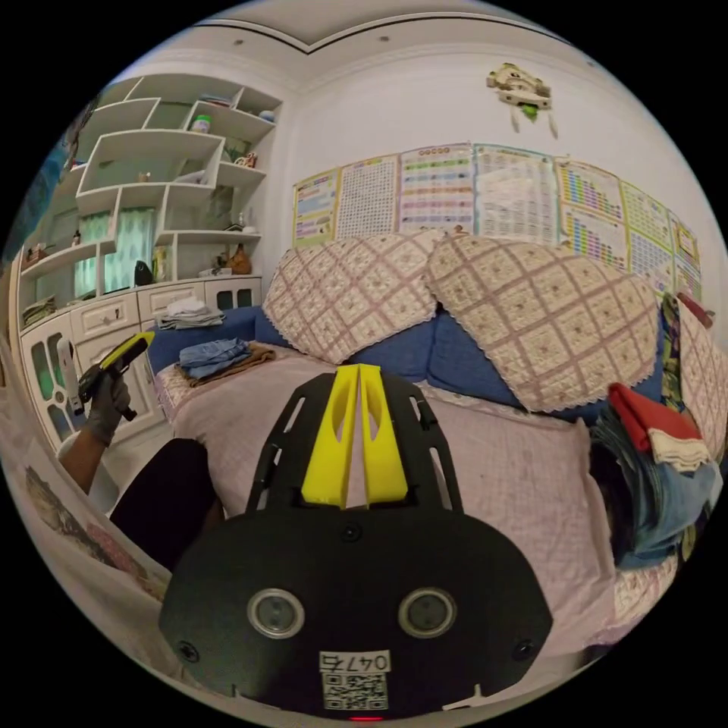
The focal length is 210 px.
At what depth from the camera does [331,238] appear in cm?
149.9

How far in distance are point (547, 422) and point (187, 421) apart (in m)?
1.28

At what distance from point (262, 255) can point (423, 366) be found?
1.81m

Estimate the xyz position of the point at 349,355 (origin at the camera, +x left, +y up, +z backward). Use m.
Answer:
(0.075, 0.057, -0.959)

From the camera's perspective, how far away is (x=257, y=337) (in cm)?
134.7

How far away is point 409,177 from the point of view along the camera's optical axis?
1.07m

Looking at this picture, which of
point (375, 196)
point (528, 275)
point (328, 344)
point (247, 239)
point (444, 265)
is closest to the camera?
point (528, 275)

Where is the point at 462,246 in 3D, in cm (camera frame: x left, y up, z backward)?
(-42.4, 53.8, -79.6)

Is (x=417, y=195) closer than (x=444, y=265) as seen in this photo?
No

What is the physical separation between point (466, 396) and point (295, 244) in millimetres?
1870

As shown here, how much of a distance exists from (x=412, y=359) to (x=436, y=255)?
48.8 centimetres

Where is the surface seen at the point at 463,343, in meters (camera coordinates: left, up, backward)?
(-0.370, 0.091, -0.756)

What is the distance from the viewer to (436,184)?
1008mm

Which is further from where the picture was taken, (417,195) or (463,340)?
(417,195)

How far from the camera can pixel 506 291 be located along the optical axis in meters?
0.67

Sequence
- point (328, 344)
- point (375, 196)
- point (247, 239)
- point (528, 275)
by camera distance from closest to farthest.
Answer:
point (528, 275), point (328, 344), point (375, 196), point (247, 239)

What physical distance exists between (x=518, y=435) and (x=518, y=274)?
0.59m

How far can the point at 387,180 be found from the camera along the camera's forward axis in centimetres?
114.0

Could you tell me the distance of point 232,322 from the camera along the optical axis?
4.037 ft

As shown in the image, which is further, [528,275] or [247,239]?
[247,239]

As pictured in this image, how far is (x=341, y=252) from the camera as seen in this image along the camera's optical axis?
1049mm

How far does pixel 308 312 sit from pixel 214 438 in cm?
78.1

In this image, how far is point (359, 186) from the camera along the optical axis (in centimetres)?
125.0
